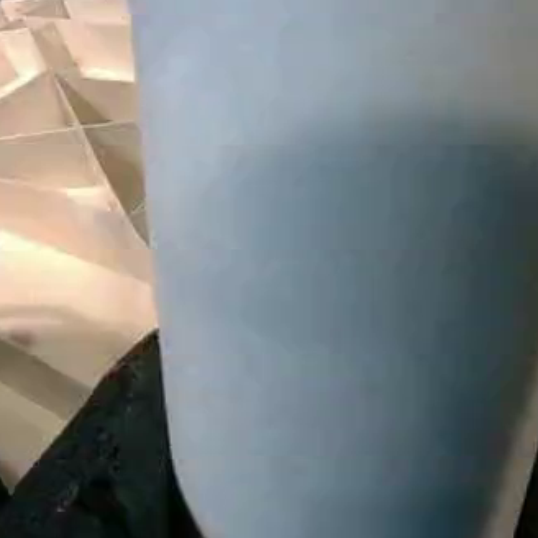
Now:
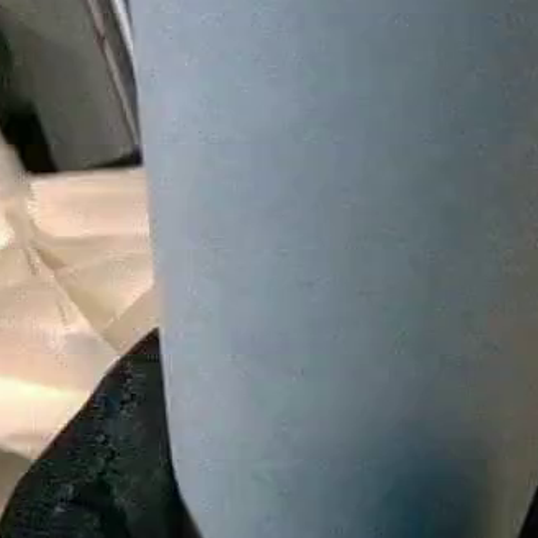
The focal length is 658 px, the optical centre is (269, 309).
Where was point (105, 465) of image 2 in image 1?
on the gripper
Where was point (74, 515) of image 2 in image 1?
on the gripper
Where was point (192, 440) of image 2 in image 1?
on the gripper
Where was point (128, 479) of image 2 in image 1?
on the gripper
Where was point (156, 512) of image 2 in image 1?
on the gripper
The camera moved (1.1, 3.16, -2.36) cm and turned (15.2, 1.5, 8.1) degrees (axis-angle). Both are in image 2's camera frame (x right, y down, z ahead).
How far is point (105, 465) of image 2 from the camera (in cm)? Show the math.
Same point in image 1: it moves with the camera, so can't triangulate
Estimated depth ≈ 7.0 cm
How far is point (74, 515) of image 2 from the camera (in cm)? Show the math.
Same point in image 1: it moves with the camera, so can't triangulate
Estimated depth ≈ 6.5 cm
